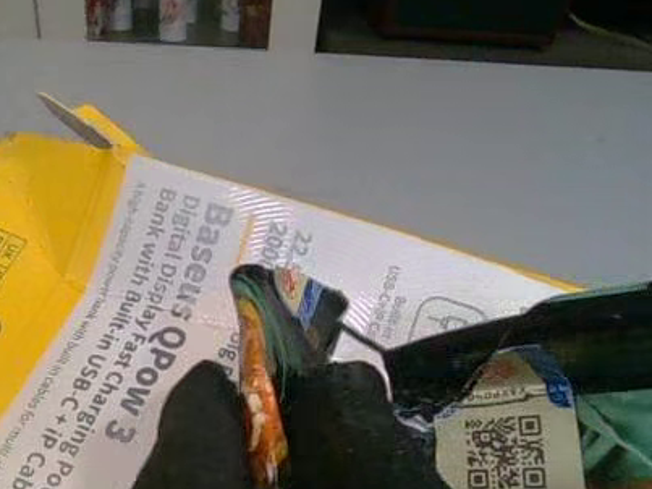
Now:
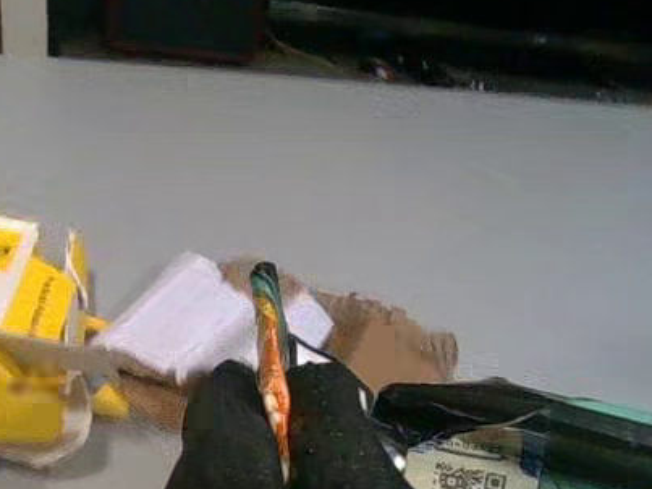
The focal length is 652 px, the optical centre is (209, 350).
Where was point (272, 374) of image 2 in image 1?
moved
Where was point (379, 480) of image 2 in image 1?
on the gripper
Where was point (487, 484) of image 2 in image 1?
moved
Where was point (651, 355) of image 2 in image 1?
out of view
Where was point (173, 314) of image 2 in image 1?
out of view
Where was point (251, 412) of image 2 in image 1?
on the gripper
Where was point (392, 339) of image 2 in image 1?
out of view
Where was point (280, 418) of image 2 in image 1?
on the gripper
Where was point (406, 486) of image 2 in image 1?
on the gripper
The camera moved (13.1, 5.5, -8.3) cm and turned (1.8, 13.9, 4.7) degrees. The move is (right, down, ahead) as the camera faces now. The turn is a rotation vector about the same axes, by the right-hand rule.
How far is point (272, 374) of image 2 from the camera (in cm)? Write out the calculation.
Match in image 1: it moved, so can't triangulate
Depth ≈ 8.5 cm
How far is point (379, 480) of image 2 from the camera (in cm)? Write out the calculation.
Match in image 1: it moves with the camera, so can't triangulate
Depth ≈ 7.1 cm
